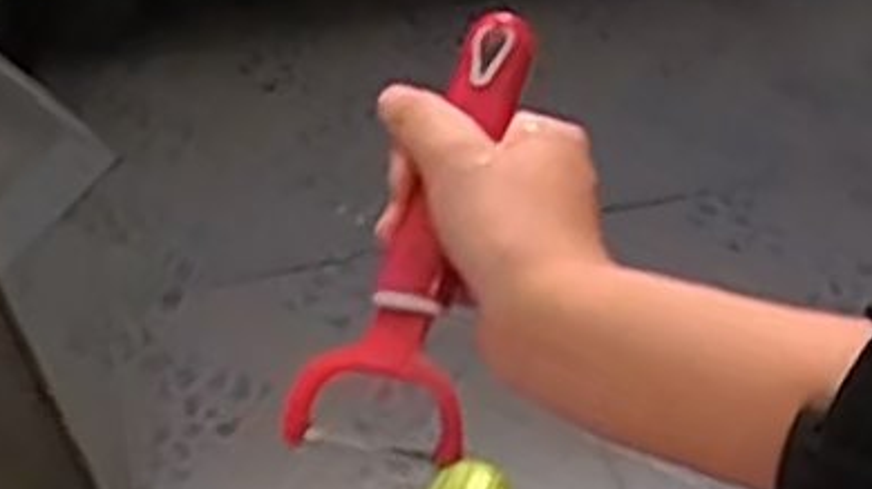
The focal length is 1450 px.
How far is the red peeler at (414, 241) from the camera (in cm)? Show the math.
Opposite edges: (512, 10), (431, 460)
True span ≈ 15.1 cm
Span in pixels = sqrt((512 - 431)^2 + (460 - 10)^2) = 457 px
Distance from the camera = focal length * true span / span in pixels = 1450 * 15.1 / 457 = 47.9 cm
